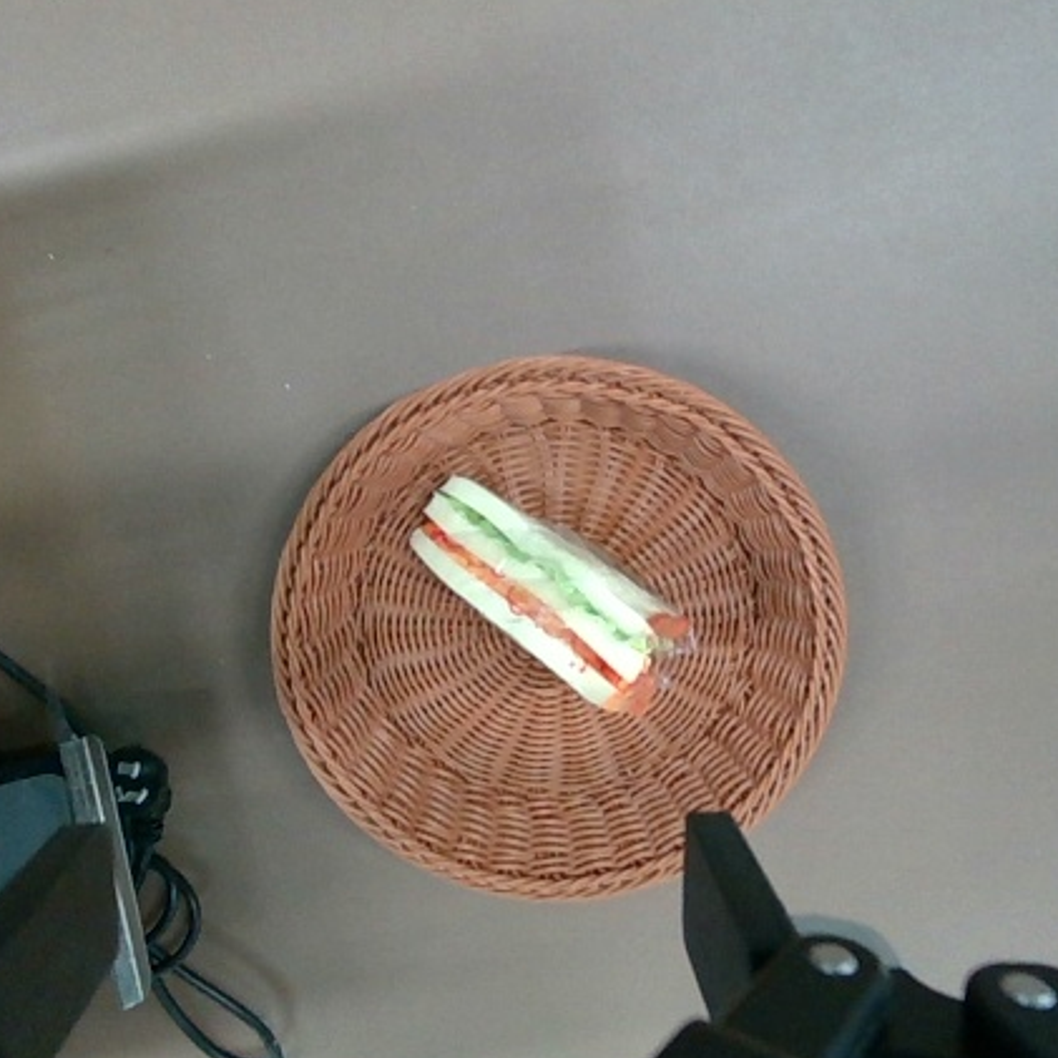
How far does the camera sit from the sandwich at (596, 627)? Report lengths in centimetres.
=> Somewhere near 43.5 cm.
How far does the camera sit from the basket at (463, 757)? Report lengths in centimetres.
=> Somewhere near 55.3 cm.
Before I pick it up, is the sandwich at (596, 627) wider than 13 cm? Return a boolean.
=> False
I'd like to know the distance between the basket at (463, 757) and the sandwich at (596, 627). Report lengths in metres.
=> They're about 0.163 m apart.
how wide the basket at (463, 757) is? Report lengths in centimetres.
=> I'd say 28.9 cm.
